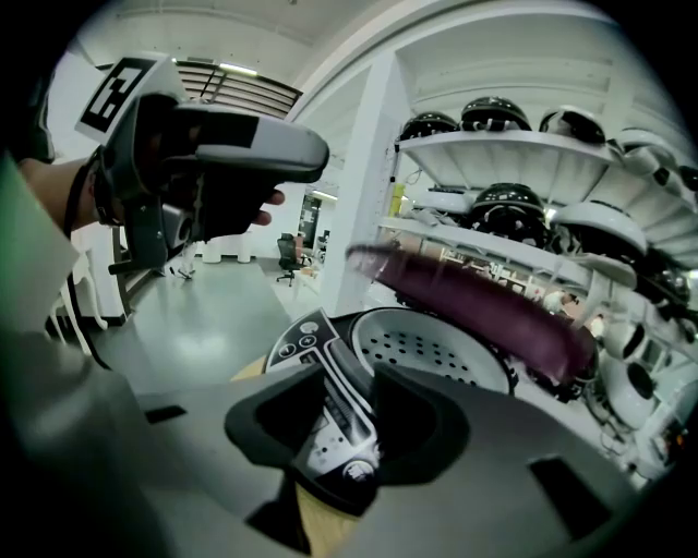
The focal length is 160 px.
Query: depth from camera for the surface at (334,136)
Round it. Say it as you would aloud.
Result: two hundred fifteen centimetres
Query: What's the depth to the surface at (376,215)? Round it. Say it as you would aloud.
Result: eighty-three centimetres
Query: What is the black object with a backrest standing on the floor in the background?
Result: It is an office chair.
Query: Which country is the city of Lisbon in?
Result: Lisbon is in Portugal.
Query: How distant is the surface at (295,172) from the perforated plate at (431,350)? Round it. Say it as you would aloud.
Result: twenty-six centimetres
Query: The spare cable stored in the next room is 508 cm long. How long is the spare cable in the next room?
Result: The spare cable is 508 cm long.
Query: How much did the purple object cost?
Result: I can't tell from the photo.
Query: How much distance separates the camera from the perforated plate at (431,350)? Round it. Say it as you would aloud.
Result: twenty-two centimetres
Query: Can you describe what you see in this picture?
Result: A wide-angle view of a bright white indoor space shows a hand holding a grey gripping device on the left, a blurry purple object and a round white part with holes near the middle, and shelves of black and white rounded items on the right.
